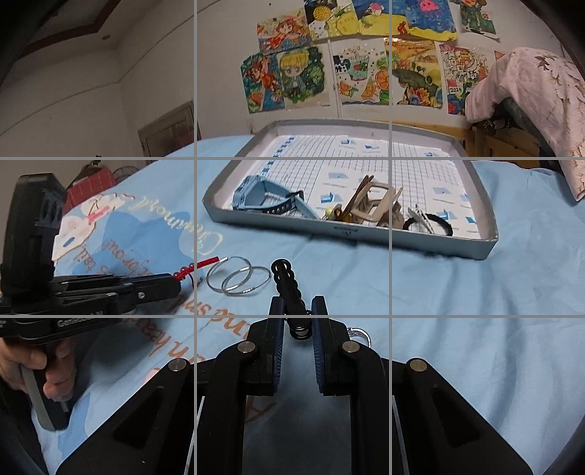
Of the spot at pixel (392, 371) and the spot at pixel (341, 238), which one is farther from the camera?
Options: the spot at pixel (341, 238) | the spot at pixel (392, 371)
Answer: the spot at pixel (341, 238)
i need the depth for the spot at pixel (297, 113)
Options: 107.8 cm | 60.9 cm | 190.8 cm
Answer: 107.8 cm
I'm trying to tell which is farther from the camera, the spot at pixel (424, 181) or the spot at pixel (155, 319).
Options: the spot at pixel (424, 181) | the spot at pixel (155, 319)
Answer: the spot at pixel (424, 181)
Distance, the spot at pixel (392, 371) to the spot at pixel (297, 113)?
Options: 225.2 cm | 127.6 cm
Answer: 127.6 cm
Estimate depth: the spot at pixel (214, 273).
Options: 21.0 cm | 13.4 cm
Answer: 21.0 cm
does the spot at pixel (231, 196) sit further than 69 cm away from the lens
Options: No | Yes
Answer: No
